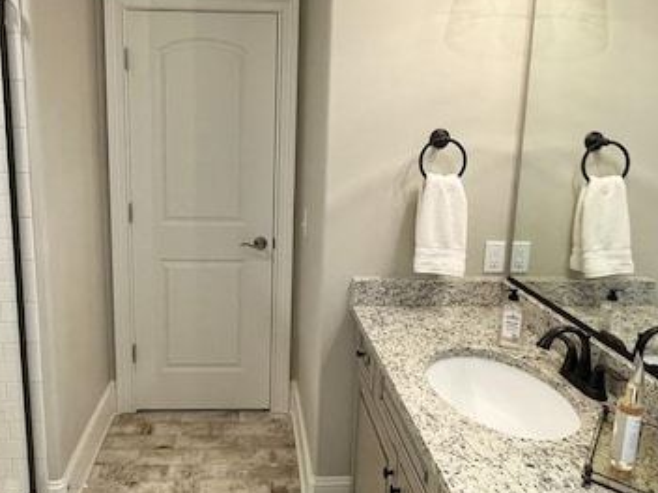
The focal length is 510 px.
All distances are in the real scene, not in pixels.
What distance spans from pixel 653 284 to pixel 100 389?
2379 mm

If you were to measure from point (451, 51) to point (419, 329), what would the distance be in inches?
37.4

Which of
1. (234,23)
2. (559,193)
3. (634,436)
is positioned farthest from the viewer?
(234,23)

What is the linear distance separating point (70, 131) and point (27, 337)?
2.70 ft

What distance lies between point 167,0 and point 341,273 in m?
1.54

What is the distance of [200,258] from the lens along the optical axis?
2.64 metres

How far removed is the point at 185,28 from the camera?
91.2 inches

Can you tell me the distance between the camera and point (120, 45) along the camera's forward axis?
2.27 metres

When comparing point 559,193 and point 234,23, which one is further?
point 234,23

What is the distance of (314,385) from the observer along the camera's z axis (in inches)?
83.8

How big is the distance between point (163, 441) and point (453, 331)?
1637 millimetres

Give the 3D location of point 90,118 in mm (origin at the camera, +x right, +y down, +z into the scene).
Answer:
(-1127, -605, 2250)

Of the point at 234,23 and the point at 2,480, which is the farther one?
the point at 234,23

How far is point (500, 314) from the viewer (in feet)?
6.36

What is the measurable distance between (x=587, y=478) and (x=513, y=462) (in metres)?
0.13

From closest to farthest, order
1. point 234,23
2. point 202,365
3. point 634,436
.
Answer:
point 634,436 → point 234,23 → point 202,365

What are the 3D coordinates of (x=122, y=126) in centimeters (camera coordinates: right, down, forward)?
(-102, -60, 238)

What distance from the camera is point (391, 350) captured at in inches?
63.7

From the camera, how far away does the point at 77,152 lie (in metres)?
2.09

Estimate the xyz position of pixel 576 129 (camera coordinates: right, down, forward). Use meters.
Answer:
(0.76, -0.38, 1.67)

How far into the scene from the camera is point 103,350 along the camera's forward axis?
8.60 ft

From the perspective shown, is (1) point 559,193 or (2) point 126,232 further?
(2) point 126,232

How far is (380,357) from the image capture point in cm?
158
